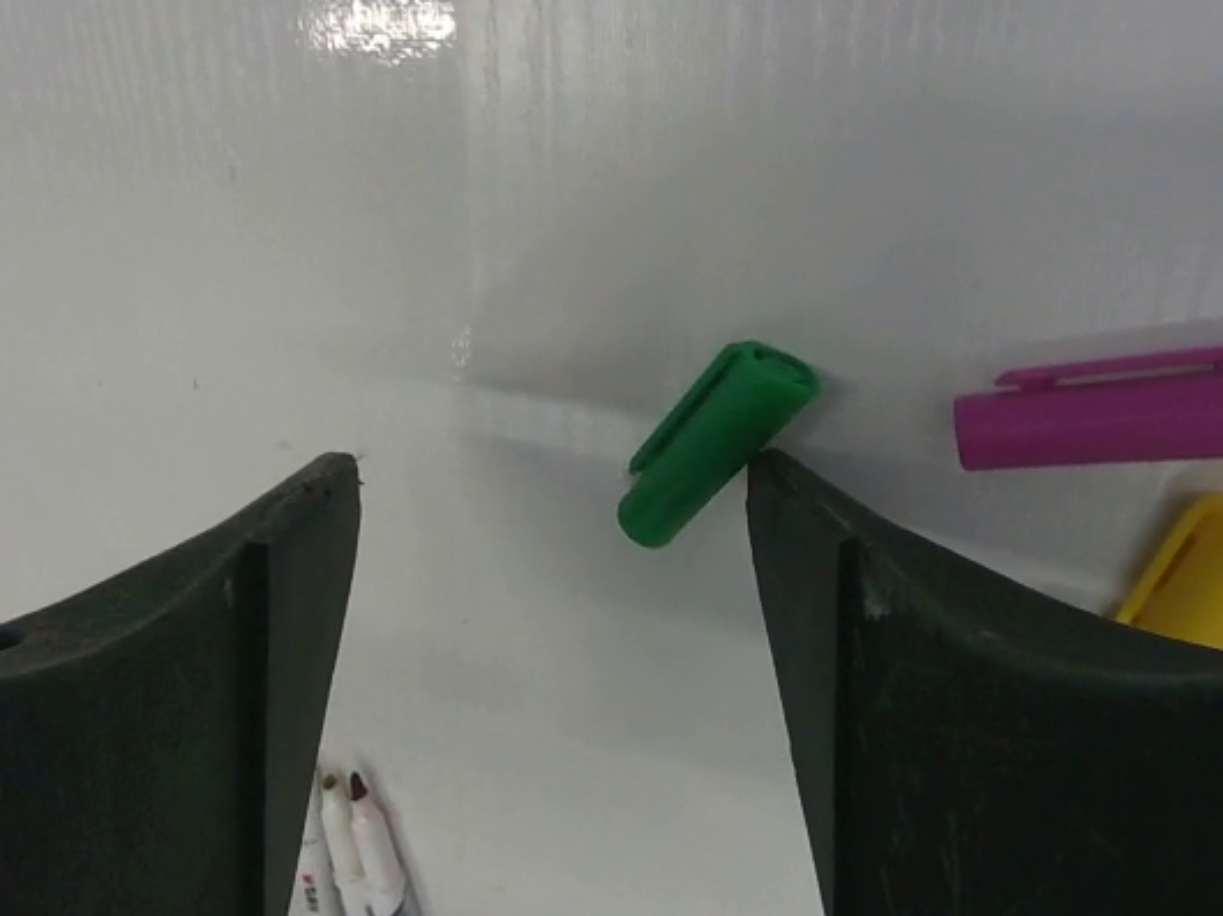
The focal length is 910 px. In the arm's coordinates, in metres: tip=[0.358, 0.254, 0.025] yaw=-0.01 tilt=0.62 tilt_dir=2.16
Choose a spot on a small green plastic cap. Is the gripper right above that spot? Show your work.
Small green plastic cap: at (753, 386)
Spot straight below the gripper: (579, 439)
Offset right in the picture ~ 0.031 m
Offset up in the picture ~ 0.017 m
Picture right, in the arm's axes = (cos(yaw), sin(yaw)) = (cos(-0.01), sin(-0.01)) = (1.000, -0.010)
Picture up, in the arm's axes = (-sin(yaw), cos(yaw)) = (0.010, 1.000)
Move = offset right * picture right + offset up * picture up = 0.031 * (1.000, -0.010) + 0.017 * (0.010, 1.000) = (0.031, 0.017) m
New position = tip + move = (0.358, 0.254) + (0.031, 0.017) = (0.389, 0.271) m
Length of the move = sqrt(0.031**2 + 0.017**2) = 0.035 m
Lined up (within 0.02 m)? 0.035 >= 0.02, so no
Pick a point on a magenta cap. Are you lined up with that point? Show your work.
Magenta cap: at (1208, 402)
Spot straight below the gripper: (579, 439)
Offset right in the picture ~ 0.089 m
Offset up in the picture ~ 0.025 m
Picture right, in the arm's axes = (cos(yaw), sin(yaw)) = (cos(-0.01), sin(-0.01)) = (1.000, -0.010)
Picture up, in the arm's axes = (-sin(yaw), cos(yaw)) = (0.010, 1.000)
Move = offset right * picture right + offset up * picture up = 0.089 * (1.000, -0.010) + 0.025 * (0.010, 1.000) = (0.089, 0.024) m
New position = tip + move = (0.358, 0.254) + (0.089, 0.024) = (0.447, 0.278) m
Length of the move = sqrt(0.089**2 + 0.024**2) = 0.092 m
Lined up (within 0.02 m)? 0.092 >= 0.02, so no
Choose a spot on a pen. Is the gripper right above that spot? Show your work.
Pen: at (331, 790)
Spot straight below the gripper: (579, 439)
Offset right in the picture ~ -0.066 m
Offset up in the picture ~ -0.110 m
Picture right, in the arm's axes = (cos(yaw), sin(yaw)) = (cos(-0.01), sin(-0.01)) = (1.000, -0.010)
Picture up, in the arm's axes = (-sin(yaw), cos(yaw)) = (0.010, 1.000)
Move = offset right * picture right + offset up * picture up = -0.066 * (1.000, -0.010) + (-0.110) * (0.010, 1.000) = (-0.067, -0.109) m
New position = tip + move = (0.358, 0.254) + (-0.067, -0.109) = (0.291, 0.145) m
Length of the move = sqrt((-0.067)**2 + (-0.109)**2) = 0.128 m
Lined up (within 0.02 m)? 0.128 >= 0.02, so no
